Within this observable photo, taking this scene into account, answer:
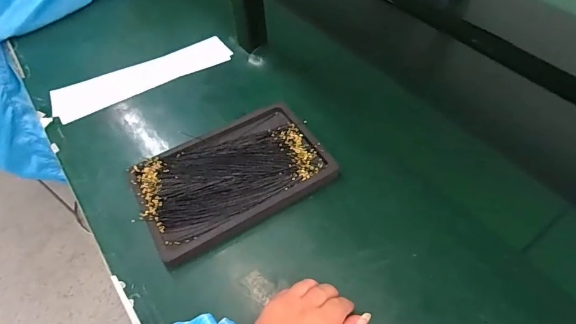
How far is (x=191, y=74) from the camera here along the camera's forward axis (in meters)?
0.633

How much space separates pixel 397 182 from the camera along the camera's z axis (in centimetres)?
46.7

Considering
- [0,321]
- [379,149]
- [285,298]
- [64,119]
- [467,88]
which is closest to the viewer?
[285,298]

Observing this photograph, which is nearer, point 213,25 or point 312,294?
point 312,294

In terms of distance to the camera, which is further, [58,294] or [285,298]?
[58,294]

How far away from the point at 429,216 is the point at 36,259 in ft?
4.392

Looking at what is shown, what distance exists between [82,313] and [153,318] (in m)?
0.941

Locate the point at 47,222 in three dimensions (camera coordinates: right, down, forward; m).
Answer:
(-0.875, 0.220, 1.303)

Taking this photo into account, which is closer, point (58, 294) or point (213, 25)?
point (213, 25)

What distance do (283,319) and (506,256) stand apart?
0.268 metres

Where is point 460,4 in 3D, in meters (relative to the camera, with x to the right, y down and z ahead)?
(0.478, -0.438, 0.991)

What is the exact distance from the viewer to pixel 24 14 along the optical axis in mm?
690

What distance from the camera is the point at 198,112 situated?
584mm

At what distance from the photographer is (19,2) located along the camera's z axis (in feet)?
2.218

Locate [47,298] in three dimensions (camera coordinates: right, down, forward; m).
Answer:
(-0.785, 0.447, 1.169)

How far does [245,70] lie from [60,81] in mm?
344

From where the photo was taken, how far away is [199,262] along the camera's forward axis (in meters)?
0.421

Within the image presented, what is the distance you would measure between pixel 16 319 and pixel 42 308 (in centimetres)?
7.3

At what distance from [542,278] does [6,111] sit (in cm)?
101.6

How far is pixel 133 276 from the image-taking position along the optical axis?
1.366 ft

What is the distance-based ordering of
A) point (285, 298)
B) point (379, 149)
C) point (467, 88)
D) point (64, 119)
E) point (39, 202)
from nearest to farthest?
point (285, 298), point (379, 149), point (64, 119), point (467, 88), point (39, 202)

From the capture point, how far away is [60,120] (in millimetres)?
567

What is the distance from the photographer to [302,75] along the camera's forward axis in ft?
2.047
